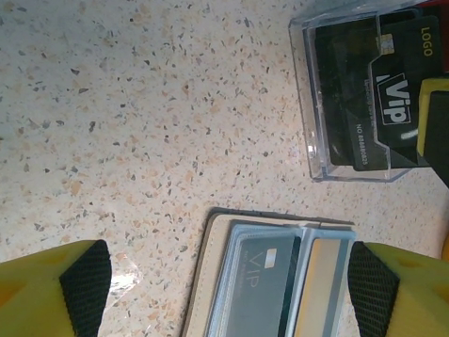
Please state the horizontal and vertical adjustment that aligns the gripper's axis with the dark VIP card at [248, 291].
right by 11 mm, then down by 98 mm
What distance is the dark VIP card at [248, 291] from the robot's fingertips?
approximately 121 mm
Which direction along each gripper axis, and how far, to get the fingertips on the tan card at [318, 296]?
right by 62 mm, then down by 144 mm, then forward by 103 mm
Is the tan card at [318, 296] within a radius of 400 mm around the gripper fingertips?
yes
